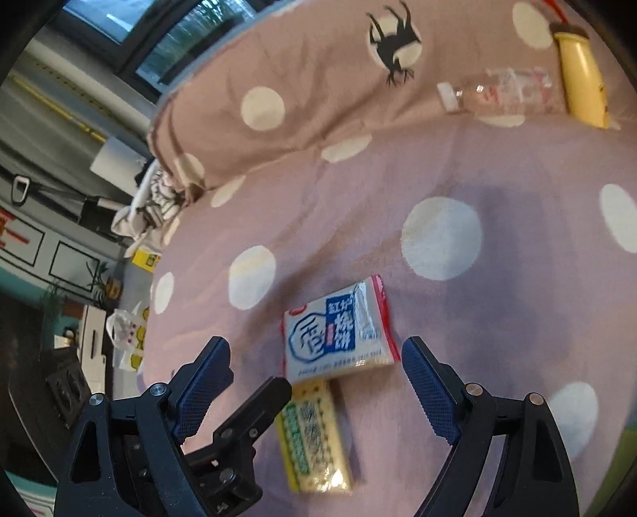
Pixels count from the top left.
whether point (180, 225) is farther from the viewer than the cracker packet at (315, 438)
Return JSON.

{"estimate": true}

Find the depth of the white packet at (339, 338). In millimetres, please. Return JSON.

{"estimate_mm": 169}

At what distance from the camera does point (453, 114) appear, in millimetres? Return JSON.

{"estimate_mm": 208}

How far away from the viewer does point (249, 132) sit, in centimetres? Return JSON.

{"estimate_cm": 31.7}

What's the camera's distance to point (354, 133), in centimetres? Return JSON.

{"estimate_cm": 28.1}

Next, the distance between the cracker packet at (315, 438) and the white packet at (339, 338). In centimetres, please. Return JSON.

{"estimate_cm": 8.0}

